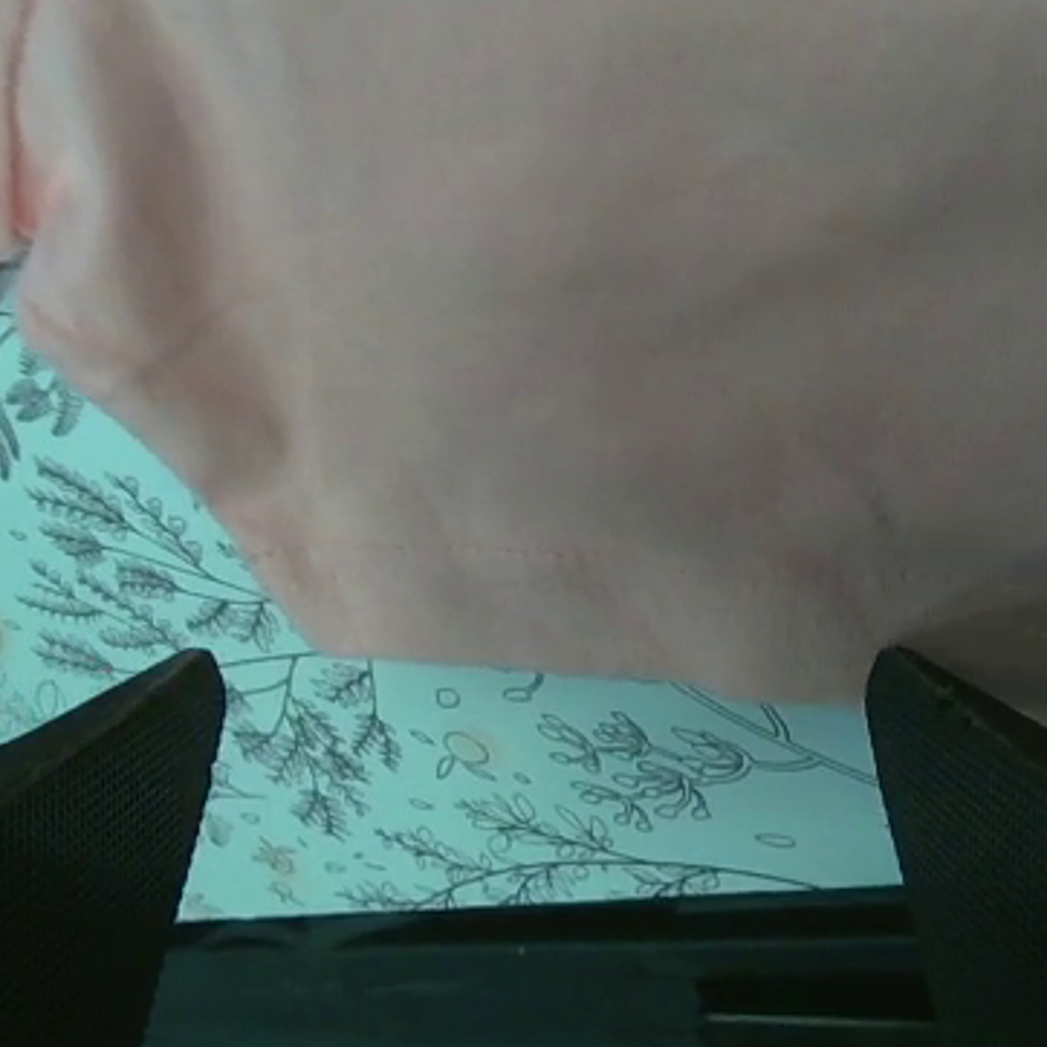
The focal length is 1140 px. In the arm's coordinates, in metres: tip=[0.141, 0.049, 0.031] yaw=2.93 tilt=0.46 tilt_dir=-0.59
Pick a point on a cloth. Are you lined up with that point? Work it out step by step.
Cloth: pixel (721, 253)
Where the gripper would land: (602, 576)
Offset right in the picture ≈ 0.013 m
Offset up in the picture ≈ 0.054 m
Picture right, in the arm's axes = (cos(yaw), sin(yaw)) = (cos(2.93), sin(2.93)) = (-0.978, 0.210)
Picture up, in the arm's axes = (-sin(yaw), cos(yaw)) = (-0.210, -0.978)
Move = offset right × picture right + offset up × picture up = 0.013 × (-0.978, 0.210) + 0.054 × (-0.210, -0.978) = (-0.024, -0.050) m
Target = tip + move = (0.141, 0.049) + (-0.024, -0.050) = (0.117, -0.001) m
Distance to move = √((-0.024)² + (-0.050)²) = 0.055 m
Lined up (within 0.02 m)? 0.055 ≥ 0.02, so no
